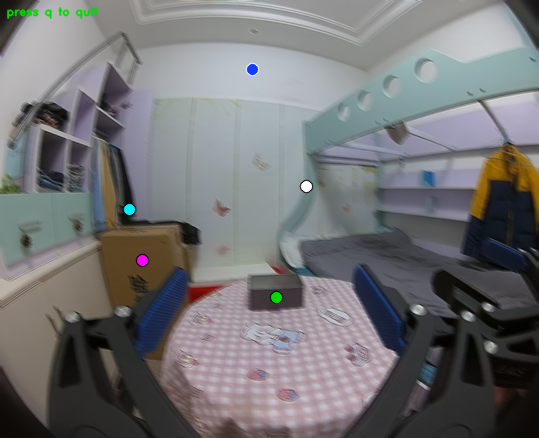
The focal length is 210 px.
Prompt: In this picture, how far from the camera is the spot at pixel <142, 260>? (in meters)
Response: 0.88 m or so.

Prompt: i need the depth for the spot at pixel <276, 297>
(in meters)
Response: Looks like 0.50 m.

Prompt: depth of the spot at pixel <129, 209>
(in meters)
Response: Estimated at 1.30 m.

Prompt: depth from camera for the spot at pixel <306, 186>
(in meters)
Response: Maybe 1.86 m.

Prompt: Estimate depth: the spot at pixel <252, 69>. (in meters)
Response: I'd estimate 1.69 m.

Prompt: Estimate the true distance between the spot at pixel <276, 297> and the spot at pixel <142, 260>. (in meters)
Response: I'd say 0.77 m.

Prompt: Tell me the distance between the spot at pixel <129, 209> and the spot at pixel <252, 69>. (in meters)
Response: Best guess: 1.65 m.

